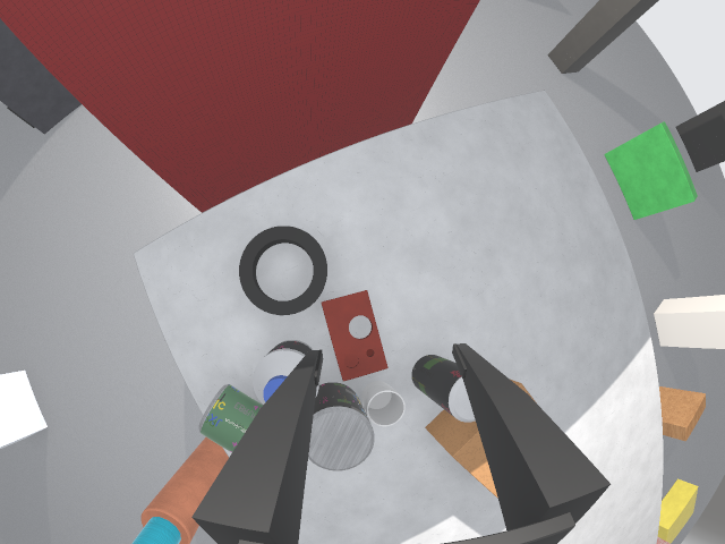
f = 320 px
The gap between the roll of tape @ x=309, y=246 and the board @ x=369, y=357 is 0.6cm.
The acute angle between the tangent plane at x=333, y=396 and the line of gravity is 0°.
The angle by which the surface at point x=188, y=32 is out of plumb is 0°.
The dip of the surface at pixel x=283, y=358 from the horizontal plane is 55°.
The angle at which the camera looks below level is 80°.
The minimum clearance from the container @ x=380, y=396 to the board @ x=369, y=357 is 1.3cm.
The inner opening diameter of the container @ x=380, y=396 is 4.2cm.
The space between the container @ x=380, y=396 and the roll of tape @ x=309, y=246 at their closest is 12.6cm.
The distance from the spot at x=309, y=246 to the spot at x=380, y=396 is 21.5cm.
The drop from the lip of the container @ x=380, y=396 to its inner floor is 5.6cm.
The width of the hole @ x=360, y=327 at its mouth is 3.0cm.
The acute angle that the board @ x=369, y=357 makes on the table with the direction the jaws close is 77°.
